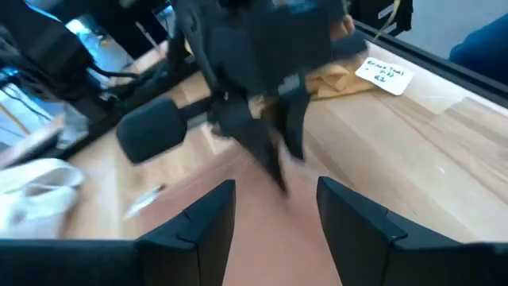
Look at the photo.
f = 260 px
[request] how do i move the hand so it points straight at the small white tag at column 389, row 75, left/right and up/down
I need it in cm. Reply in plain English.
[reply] Just 12.6cm to the right and 3.3cm up.
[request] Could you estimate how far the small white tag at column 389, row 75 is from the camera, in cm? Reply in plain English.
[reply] The depth is 26.1cm.
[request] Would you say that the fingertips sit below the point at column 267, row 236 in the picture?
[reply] No.
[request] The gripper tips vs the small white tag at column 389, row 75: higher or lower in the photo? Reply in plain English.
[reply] The gripper tips are lower in the photo.
